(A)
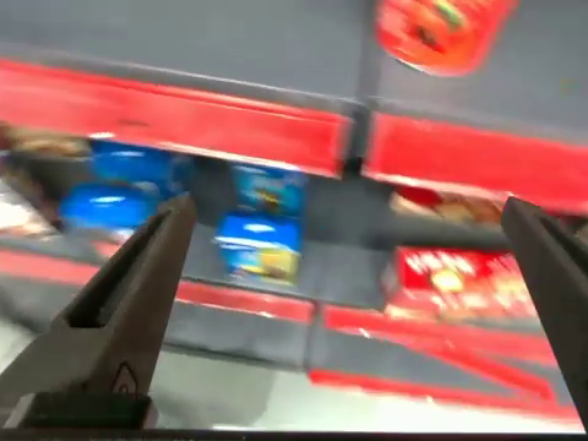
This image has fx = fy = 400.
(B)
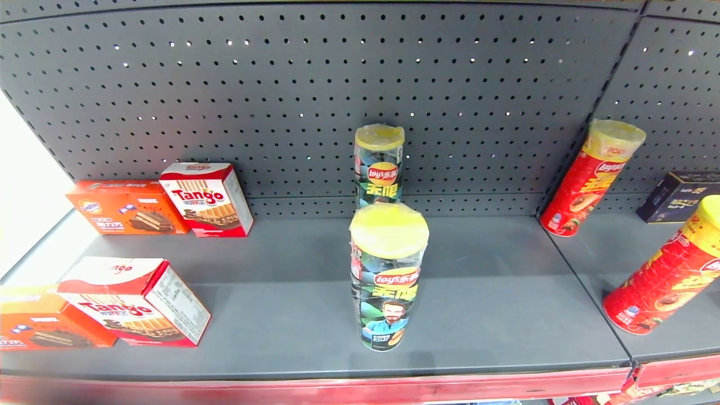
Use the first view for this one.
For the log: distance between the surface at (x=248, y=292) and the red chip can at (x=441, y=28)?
48.7 cm
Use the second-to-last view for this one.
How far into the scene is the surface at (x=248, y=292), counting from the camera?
63.1 cm
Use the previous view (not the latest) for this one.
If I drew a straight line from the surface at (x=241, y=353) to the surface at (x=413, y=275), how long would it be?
64.3 cm
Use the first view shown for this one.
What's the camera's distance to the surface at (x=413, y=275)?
52.5 cm
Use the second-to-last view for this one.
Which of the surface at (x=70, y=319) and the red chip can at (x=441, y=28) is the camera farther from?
The red chip can at (x=441, y=28)
